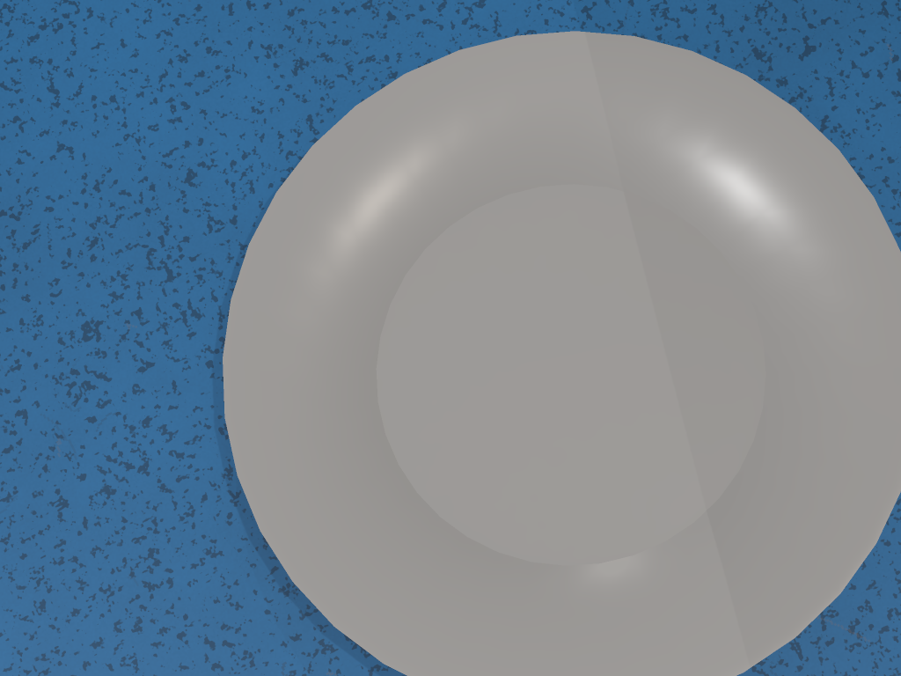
**How far is it from the surface at 392,374 over to the plate near 569,366?
(A) 5 centimetres
(B) 7 centimetres
(C) 2 centimetres
(D) 3 centimetres**
A

**Along the viewing direction, how far away is the plate near 569,366?
(A) 15 centimetres
(B) 61 centimetres
(C) 124 centimetres
(D) 30 centimetres**
B

**Depth of the surface at 729,367 from the viewer?
(A) 129 centimetres
(B) 88 centimetres
(C) 61 centimetres**
C

**Tell me the distance from the viewpoint to the surface at 309,401.
(A) 60 centimetres
(B) 32 centimetres**
A

**What depth does the camera see the surface at 560,472 at?
(A) 132 centimetres
(B) 28 centimetres
(C) 60 centimetres**
C

**Please tell me the depth of the surface at 615,628 as seen from the camera.
(A) 59 centimetres
(B) 91 centimetres**
A

**Give me the range from the camera to the surface at 392,374.
(A) 132 centimetres
(B) 284 centimetres
(C) 611 centimetres
(D) 61 centimetres**
D

